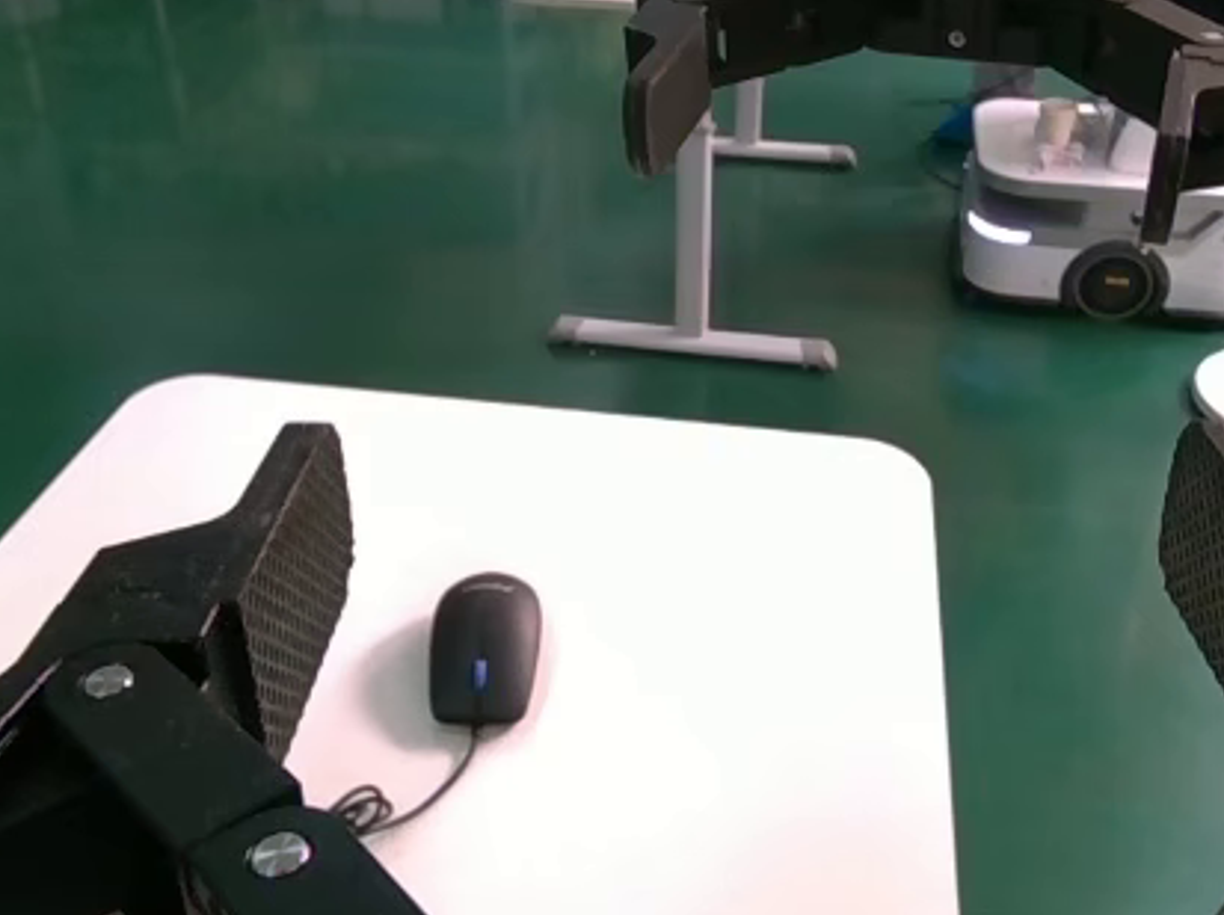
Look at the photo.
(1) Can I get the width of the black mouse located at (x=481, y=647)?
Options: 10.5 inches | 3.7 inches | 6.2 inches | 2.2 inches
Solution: 2.2 inches
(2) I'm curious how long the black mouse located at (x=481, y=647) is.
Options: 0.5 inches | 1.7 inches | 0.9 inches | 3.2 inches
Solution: 3.2 inches
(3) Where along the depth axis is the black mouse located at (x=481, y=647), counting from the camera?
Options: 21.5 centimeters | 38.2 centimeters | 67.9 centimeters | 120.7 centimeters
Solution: 67.9 centimeters
